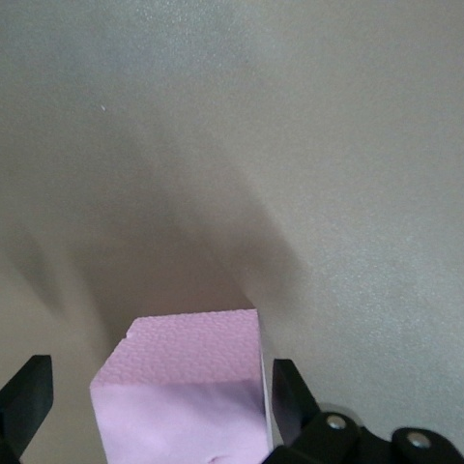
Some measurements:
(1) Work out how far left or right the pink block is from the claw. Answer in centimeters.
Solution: Right 0.8 centimeters.
